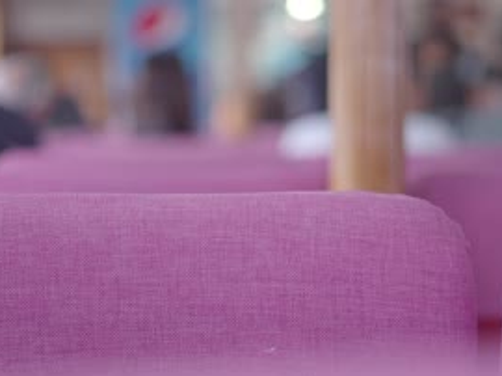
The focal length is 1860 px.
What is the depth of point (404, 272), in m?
2.06
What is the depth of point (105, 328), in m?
2.04
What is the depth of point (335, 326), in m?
2.05
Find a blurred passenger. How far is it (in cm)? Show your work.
Position in the image: (322, 136)
Edges: (281, 138), (454, 134)
Size in the image = sqrt((454 - 281)^2 + (138 - 134)^2) = 173 px
True size: about 39.7 cm
Depth = focal length * true size / size in the image = 1860 * 39.7 / 173 = 426.8 cm
